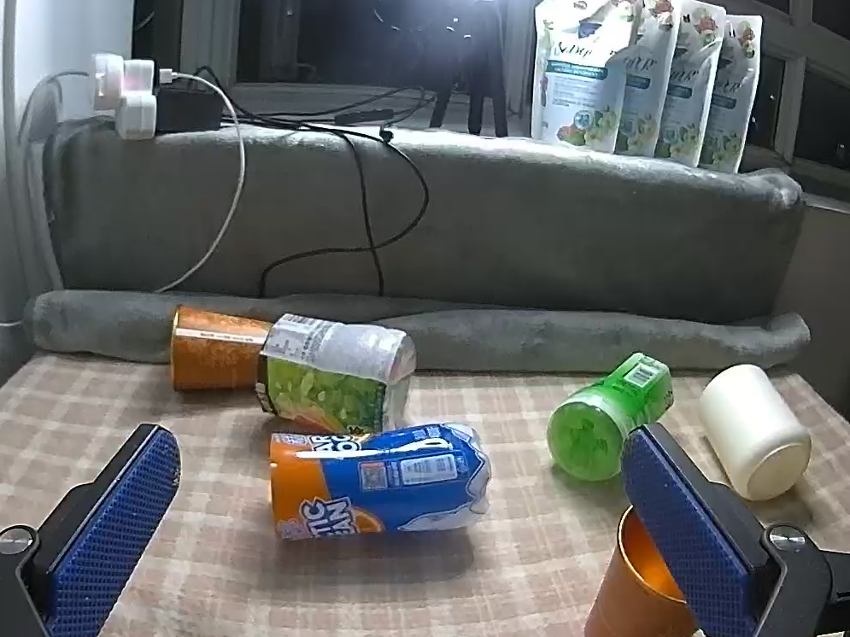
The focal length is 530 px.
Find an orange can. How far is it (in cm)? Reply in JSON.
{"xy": [212, 348], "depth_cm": 38.2}
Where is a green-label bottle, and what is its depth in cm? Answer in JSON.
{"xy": [336, 374], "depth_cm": 34.2}
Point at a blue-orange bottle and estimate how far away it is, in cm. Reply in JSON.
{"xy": [378, 481], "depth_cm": 26.9}
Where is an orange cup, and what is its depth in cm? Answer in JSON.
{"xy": [635, 604], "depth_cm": 17.8}
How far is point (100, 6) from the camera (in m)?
0.545
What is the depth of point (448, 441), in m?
0.289
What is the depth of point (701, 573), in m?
0.068
